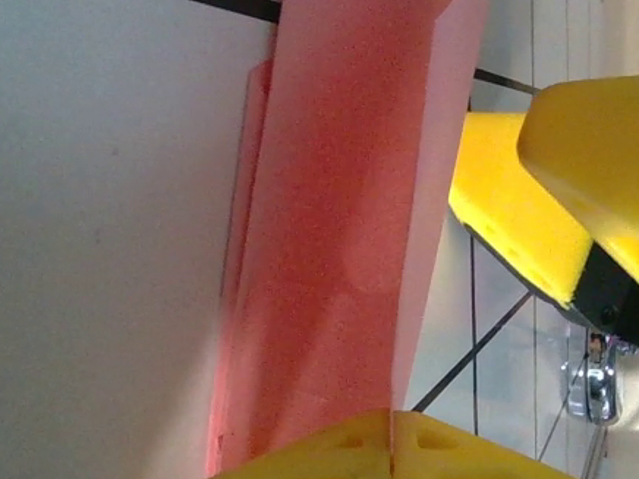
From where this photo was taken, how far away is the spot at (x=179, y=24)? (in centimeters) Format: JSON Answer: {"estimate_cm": 8.7}
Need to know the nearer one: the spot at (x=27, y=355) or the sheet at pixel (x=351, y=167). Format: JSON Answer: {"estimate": "spot at (x=27, y=355)"}
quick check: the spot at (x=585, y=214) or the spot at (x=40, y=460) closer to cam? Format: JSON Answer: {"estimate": "spot at (x=40, y=460)"}
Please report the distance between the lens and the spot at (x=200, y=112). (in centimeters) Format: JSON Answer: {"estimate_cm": 9.1}
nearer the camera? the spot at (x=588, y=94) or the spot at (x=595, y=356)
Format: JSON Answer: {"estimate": "spot at (x=588, y=94)"}
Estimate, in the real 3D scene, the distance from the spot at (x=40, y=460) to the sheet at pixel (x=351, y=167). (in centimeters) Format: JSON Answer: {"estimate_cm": 7.7}
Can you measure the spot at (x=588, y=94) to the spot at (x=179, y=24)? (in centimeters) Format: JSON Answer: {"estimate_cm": 6.8}
